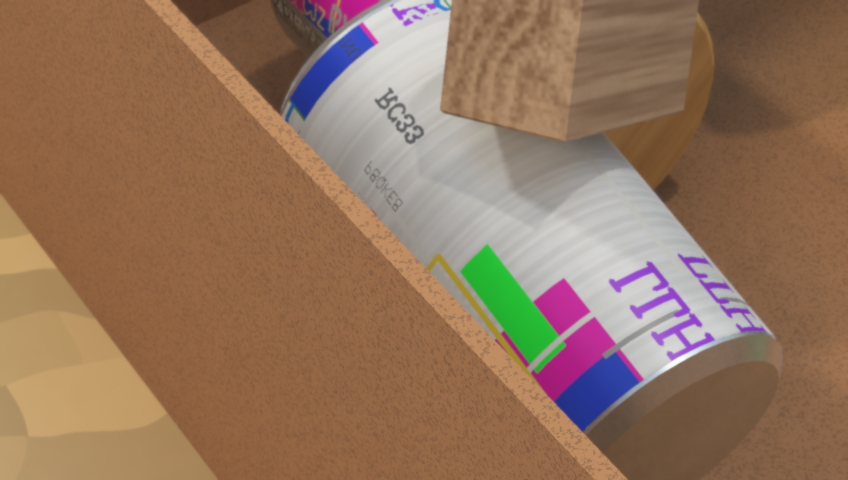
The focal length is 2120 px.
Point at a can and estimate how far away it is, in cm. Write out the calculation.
Pixel: (543, 249)
Edges: (345, 23), (743, 439)
Size in the image = √((743 - 345)² + (439 - 23)²) = 576 px
True size ≈ 13.3 cm
Depth = focal length × true size / size in the image = 2120 × 13.3 / 576 = 49.0 cm
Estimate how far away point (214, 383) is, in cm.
50.7
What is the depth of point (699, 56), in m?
0.573
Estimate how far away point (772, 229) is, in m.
0.595
